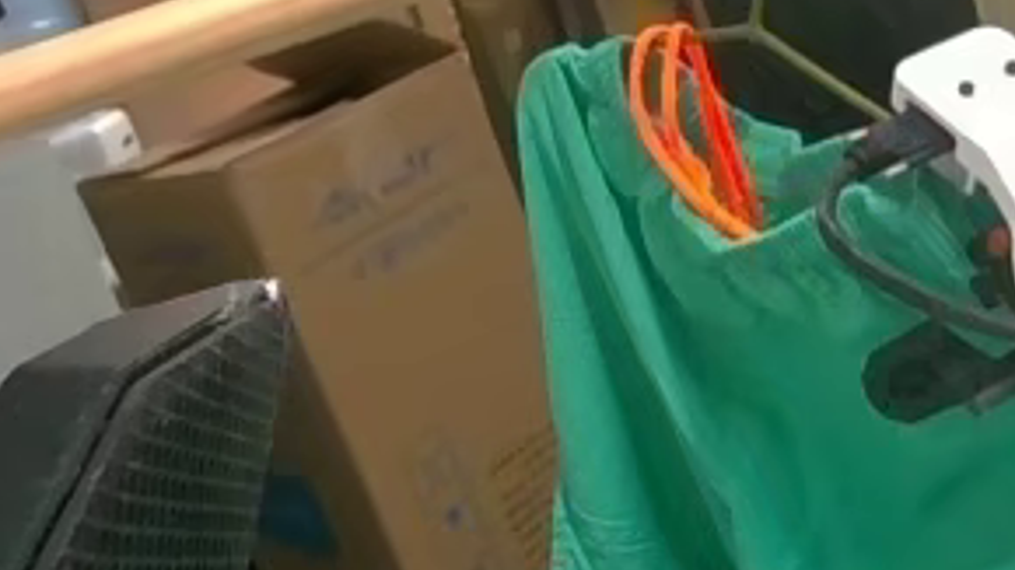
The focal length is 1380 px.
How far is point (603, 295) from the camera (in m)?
0.52
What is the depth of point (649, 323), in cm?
50.6
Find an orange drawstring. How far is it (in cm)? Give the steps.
Position in the image: (712, 180)
Edge pixels: (646, 29), (729, 237)
Apparent size = √((729 - 646)² + (237 - 29)²) = 224 px
True size ≈ 8.2 cm
Distance = focal length × true size / apparent size = 1380 × 8.2 / 224 = 50.5 cm
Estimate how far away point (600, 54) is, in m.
0.50
